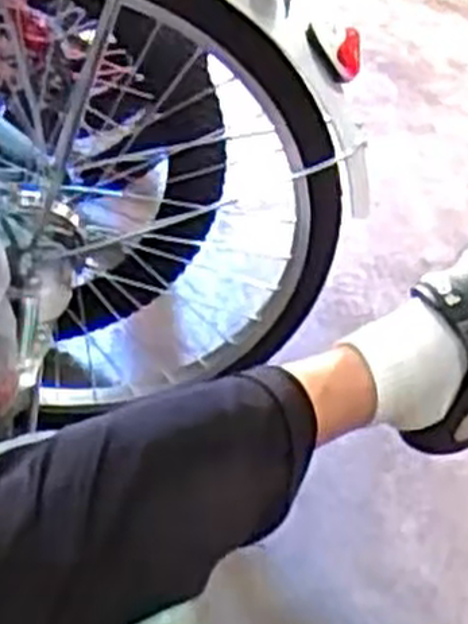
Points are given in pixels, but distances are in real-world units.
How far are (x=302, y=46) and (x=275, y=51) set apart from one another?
0.92 inches

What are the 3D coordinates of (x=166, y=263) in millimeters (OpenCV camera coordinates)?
(-68, -50, 1053)

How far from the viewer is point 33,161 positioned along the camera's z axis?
39.56 inches

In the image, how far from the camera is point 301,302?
1.060m

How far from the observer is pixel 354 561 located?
108.3 centimetres

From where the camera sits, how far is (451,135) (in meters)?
1.845

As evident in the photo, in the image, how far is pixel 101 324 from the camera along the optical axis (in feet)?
4.078

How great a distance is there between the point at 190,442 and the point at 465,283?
0.938ft

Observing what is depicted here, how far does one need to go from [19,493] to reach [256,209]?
2.889 ft

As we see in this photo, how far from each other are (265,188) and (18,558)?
2.982 ft

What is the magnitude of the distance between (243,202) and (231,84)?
23.42 inches

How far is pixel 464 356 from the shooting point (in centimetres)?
88.9

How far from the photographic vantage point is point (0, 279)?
85.5cm

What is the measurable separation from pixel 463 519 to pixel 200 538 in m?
0.524

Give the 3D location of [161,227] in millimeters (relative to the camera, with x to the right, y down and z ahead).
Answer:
(-70, -82, 995)

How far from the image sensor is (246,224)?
1.540 meters

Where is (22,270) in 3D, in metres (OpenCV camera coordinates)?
(-0.193, -0.039, 0.945)

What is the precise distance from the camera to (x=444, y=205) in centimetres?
170.4
